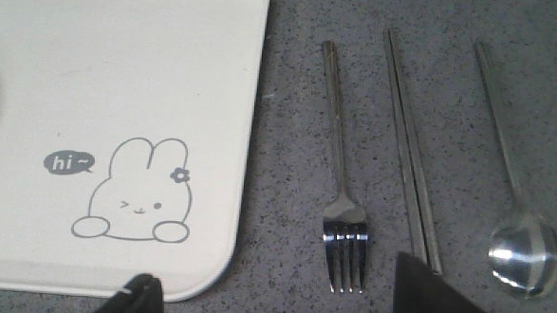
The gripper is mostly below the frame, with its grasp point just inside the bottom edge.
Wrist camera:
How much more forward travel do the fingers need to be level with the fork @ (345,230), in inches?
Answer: Approx. 5.3 inches.
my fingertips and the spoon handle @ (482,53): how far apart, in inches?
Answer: It's 11.0 inches.
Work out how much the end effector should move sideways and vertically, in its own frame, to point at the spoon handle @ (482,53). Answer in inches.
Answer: Move the gripper 5.5 inches right and 1.4 inches up.
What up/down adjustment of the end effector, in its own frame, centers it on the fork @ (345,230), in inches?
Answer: The gripper's vertical error to the fork @ (345,230), expressed in its own frame, is 1.9 inches down.
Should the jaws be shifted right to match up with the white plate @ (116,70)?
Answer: No
